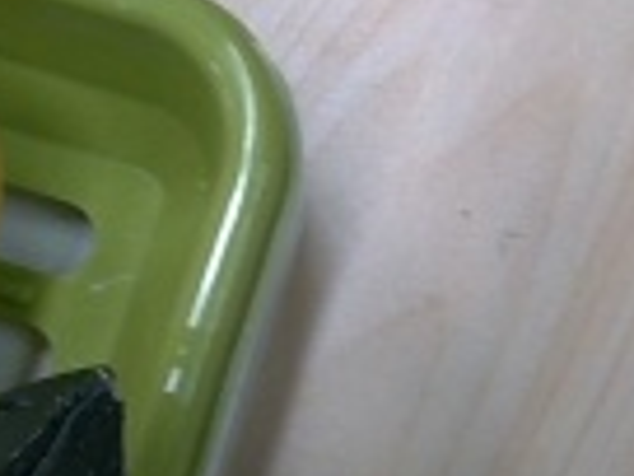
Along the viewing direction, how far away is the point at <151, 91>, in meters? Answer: 0.137 m
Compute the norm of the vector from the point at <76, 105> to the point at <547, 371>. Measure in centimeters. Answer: 7.7 cm
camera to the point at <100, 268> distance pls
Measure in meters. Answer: 0.147 m
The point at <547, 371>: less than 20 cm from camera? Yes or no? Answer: Yes
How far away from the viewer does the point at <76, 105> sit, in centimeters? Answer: 14.6 cm
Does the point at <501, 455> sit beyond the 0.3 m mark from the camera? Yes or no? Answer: No
